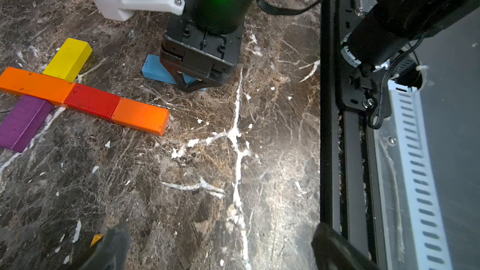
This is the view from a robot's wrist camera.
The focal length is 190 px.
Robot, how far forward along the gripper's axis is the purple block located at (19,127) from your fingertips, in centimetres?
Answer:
12.3
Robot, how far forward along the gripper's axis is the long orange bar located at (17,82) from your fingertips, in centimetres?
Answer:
16.4
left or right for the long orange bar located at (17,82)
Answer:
left
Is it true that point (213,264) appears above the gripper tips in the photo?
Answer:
no
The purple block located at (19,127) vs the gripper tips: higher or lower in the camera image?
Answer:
higher
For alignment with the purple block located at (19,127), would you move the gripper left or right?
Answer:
left
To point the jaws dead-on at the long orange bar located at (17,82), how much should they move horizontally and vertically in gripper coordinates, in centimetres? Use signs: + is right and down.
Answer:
[-24.3, -2.9]
